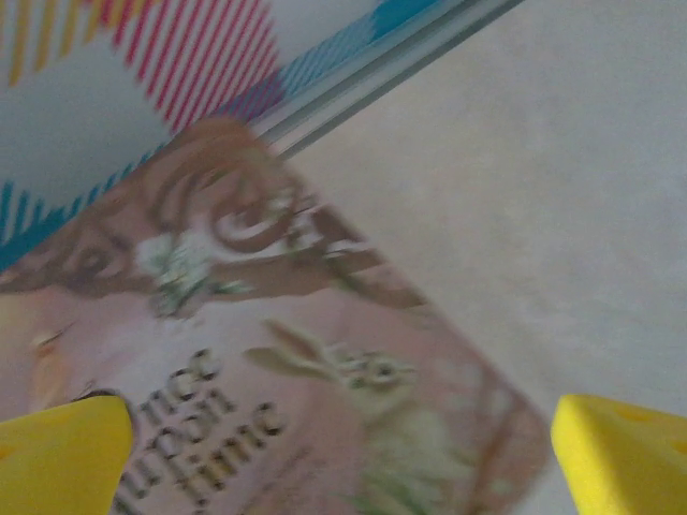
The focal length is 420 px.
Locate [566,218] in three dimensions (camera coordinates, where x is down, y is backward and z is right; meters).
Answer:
(-0.024, -0.246, 0.134)

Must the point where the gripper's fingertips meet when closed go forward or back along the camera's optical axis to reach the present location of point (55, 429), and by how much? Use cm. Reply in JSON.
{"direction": "back", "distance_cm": 1.9}

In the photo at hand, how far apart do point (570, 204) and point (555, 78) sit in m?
0.09

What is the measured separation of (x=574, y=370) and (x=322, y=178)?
0.576 feet

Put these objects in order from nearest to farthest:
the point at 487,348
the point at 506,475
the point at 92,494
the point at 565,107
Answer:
1. the point at 92,494
2. the point at 506,475
3. the point at 487,348
4. the point at 565,107

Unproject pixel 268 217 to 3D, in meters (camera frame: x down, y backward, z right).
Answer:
(-0.015, -0.154, -0.025)

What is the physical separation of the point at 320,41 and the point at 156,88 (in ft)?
0.40

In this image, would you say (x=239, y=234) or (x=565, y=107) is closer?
(x=239, y=234)

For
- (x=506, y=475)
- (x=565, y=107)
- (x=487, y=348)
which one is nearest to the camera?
(x=506, y=475)

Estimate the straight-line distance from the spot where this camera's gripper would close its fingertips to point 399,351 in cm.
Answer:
5.3

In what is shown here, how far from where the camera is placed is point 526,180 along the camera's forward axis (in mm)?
253

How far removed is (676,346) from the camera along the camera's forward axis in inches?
8.83

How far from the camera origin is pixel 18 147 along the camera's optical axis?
0.21 metres

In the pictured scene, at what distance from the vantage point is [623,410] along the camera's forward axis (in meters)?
0.08

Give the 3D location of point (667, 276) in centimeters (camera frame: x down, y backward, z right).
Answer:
(1.0, -23.5, 18.6)

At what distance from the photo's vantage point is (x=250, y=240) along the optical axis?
152 millimetres

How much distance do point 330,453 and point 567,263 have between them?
0.18 meters

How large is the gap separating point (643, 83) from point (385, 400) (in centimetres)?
27.9

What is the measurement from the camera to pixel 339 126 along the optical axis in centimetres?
26.5

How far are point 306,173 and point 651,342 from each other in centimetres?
21.4

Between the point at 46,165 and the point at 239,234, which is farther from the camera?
the point at 46,165

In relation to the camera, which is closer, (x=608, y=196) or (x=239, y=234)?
(x=239, y=234)

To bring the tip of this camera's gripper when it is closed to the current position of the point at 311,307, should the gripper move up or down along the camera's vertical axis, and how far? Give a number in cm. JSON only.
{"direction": "up", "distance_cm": 1.8}

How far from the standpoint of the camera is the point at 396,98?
270 mm

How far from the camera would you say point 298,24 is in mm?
271

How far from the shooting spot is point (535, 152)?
25.8 centimetres

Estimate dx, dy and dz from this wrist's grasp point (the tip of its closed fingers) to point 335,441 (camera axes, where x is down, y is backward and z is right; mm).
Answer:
(23, -42, -1)
